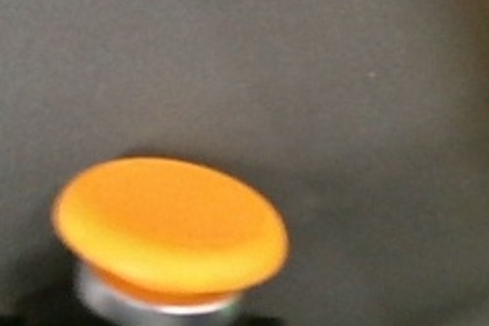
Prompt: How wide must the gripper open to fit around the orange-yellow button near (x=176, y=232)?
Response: I'd estimate 0.038m.

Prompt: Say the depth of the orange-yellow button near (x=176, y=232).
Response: It's roughly 0.130m from the lens.

